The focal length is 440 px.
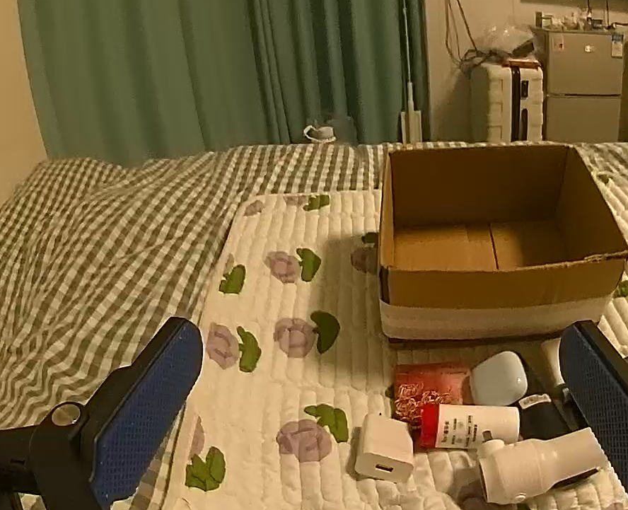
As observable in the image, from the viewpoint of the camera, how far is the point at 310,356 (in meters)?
0.391

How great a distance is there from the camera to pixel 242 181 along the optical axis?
2.117ft

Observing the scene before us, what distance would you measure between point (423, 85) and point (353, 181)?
172.6cm

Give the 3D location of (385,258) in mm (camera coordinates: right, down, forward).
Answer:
(58, 3, 355)

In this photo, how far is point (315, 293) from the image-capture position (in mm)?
452

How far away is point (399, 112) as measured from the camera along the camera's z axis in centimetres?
221.0

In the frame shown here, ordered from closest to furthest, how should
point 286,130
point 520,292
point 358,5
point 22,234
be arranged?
point 520,292 → point 22,234 → point 358,5 → point 286,130

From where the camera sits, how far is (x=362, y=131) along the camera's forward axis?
2.276 metres

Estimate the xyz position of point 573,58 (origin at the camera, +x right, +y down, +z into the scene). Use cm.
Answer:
(110.8, -83.3, 149.0)

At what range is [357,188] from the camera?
60.6 centimetres

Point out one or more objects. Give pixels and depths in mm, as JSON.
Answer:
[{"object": "white charger cube", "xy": [384, 448], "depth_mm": 284}, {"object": "pale blue case", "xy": [499, 378], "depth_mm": 321}, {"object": "white bottle", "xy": [537, 466], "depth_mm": 232}, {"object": "checked duvet", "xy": [42, 251], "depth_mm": 475}, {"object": "floral quilt", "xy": [283, 421], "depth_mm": 330}, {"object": "red packet", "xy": [432, 383], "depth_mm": 358}]

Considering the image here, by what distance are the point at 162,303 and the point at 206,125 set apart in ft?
4.662

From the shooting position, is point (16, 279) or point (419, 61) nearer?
point (16, 279)

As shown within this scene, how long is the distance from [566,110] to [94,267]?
190.1 cm

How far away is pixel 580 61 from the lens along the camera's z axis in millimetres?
1490

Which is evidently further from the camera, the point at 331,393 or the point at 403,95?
the point at 403,95

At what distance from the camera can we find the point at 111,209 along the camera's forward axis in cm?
51.7

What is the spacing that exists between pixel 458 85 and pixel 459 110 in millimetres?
139
